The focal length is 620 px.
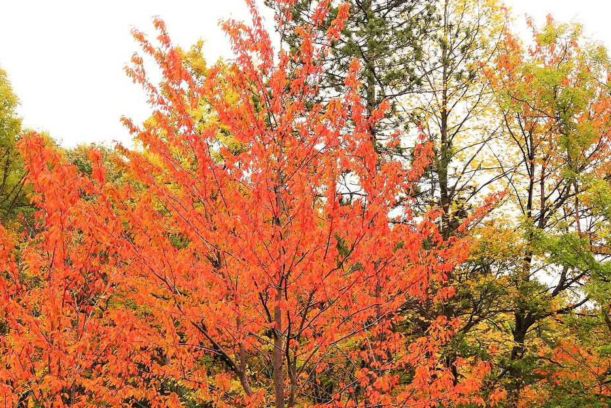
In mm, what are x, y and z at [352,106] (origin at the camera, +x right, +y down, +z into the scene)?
(551, -1199, 7781)

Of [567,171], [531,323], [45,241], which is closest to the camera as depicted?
[45,241]

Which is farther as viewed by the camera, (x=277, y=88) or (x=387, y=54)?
(x=387, y=54)

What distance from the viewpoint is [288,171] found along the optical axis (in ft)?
25.5

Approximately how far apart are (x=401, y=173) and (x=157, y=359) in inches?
276

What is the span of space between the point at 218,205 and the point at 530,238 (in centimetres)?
794

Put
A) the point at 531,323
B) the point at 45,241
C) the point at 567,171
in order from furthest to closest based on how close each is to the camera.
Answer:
the point at 531,323 > the point at 567,171 > the point at 45,241

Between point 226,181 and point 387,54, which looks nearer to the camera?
point 226,181

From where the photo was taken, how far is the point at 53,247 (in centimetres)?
713

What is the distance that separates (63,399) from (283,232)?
356 cm

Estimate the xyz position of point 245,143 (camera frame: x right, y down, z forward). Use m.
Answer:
(-0.74, -0.74, 7.53)

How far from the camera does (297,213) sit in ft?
23.1

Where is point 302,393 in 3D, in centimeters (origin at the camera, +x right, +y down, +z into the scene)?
(-7, 322, 1051)

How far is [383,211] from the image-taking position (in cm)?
762

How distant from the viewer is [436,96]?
17.0m

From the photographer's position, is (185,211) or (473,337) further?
(473,337)

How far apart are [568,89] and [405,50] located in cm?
503

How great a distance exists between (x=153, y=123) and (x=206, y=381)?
3445 millimetres

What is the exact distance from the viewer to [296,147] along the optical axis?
767cm

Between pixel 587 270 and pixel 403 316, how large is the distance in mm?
3460

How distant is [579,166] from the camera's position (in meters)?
14.4

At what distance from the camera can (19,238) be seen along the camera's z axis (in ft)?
45.3

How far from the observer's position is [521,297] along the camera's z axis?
1457 centimetres
